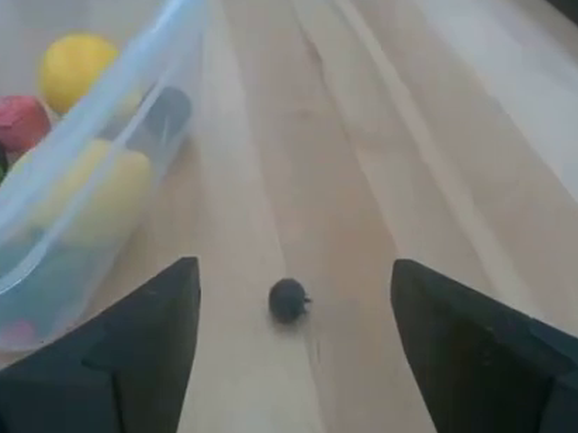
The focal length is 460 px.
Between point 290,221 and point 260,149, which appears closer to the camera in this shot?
point 290,221

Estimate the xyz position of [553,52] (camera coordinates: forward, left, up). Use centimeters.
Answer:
(32.3, -17.7, 11.0)

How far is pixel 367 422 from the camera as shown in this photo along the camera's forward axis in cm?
15.3

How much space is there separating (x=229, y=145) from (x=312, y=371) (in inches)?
5.19

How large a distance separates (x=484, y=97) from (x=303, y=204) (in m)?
0.147

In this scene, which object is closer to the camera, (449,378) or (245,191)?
(449,378)

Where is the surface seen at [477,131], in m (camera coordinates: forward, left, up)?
(0.268, -0.105, 0.048)

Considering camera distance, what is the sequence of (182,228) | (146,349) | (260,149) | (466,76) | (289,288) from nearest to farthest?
(146,349) < (289,288) < (182,228) < (260,149) < (466,76)

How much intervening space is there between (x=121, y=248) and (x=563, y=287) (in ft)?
0.607

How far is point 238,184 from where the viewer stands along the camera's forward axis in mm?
227

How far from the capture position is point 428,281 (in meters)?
0.094

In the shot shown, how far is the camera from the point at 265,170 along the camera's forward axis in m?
0.235

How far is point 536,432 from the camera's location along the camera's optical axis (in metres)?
0.065

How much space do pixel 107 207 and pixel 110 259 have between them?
3.0 centimetres

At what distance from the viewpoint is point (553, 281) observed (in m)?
0.201

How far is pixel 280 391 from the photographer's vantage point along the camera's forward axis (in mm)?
157

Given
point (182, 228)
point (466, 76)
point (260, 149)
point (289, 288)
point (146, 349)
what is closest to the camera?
point (146, 349)

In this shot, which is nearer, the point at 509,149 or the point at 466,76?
the point at 509,149

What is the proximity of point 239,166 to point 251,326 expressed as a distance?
0.304 ft

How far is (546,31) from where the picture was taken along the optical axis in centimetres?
34.0

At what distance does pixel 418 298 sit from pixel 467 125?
204mm

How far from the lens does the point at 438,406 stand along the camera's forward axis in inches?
3.47

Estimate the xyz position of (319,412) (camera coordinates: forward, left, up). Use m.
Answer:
(0.154, -0.010, -0.065)
